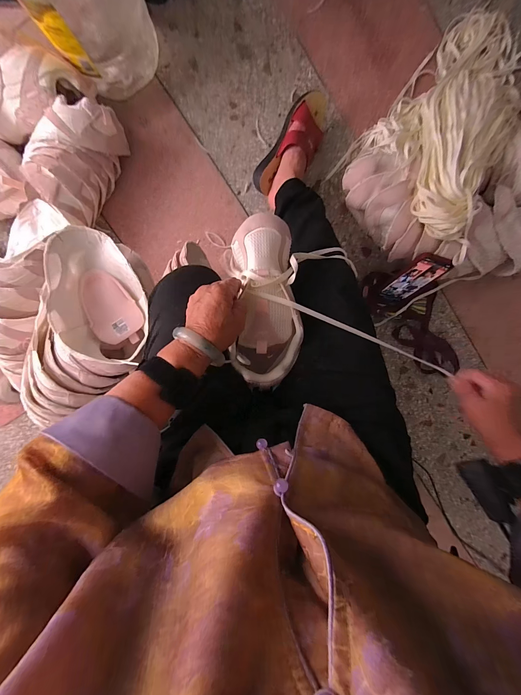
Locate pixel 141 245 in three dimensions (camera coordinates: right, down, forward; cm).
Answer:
(-30.4, -26.2, 70.8)

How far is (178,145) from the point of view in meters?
0.67

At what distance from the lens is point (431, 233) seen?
56.3 centimetres

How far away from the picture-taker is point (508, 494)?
13.11 inches

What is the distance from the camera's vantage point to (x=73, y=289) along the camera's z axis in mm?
451

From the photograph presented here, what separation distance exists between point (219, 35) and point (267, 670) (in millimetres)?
1019

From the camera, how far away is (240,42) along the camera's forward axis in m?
0.64

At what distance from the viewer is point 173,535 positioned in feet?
0.70

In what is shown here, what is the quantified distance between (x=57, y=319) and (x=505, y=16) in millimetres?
1151

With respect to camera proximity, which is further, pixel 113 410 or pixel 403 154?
pixel 403 154

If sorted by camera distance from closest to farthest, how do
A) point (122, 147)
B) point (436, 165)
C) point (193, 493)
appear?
point (193, 493)
point (436, 165)
point (122, 147)

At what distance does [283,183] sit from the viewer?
2.051ft

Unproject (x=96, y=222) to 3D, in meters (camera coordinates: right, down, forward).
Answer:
(-0.407, -0.310, 0.686)

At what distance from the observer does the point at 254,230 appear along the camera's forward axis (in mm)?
370

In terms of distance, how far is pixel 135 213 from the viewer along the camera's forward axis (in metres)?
0.70

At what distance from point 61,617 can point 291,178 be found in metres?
0.73

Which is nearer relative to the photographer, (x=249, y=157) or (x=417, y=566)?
(x=417, y=566)

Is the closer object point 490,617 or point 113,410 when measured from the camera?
point 490,617

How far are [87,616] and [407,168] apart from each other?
2.485ft

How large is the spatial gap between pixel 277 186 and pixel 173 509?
2.195 ft

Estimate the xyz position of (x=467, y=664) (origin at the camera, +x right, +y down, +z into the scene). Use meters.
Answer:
(0.111, 0.170, 0.149)

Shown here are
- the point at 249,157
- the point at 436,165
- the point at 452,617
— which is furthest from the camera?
the point at 249,157

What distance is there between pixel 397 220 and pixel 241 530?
0.62 meters
